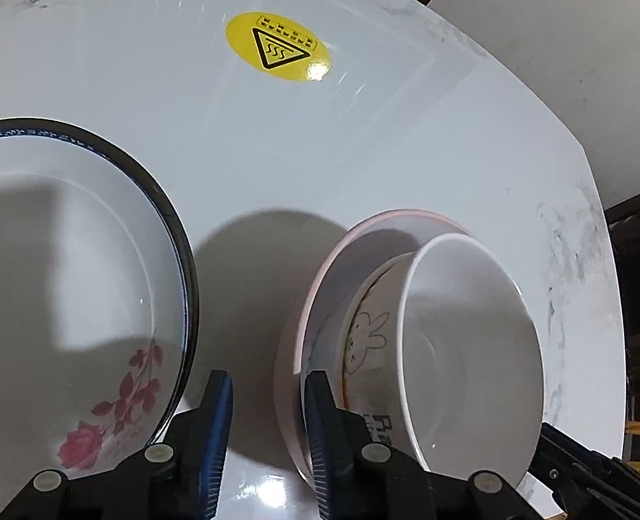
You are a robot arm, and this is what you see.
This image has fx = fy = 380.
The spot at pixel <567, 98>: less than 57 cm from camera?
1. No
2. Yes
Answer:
1.
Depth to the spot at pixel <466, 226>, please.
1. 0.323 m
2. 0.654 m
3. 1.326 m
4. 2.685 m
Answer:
1.
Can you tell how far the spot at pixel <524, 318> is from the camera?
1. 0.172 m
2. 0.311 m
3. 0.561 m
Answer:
1.
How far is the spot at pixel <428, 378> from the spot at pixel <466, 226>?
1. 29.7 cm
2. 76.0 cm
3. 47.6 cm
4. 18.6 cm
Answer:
4.
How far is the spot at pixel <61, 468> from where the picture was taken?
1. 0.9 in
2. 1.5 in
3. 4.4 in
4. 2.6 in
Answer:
3.
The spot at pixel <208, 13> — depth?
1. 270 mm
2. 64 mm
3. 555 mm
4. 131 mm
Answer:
1.
